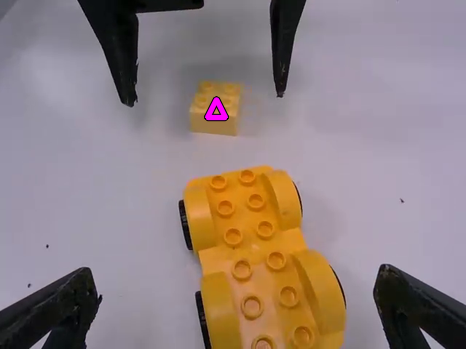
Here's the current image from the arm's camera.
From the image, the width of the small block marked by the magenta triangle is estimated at 1.3 inches.
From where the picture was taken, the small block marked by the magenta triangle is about 7.6 inches away.
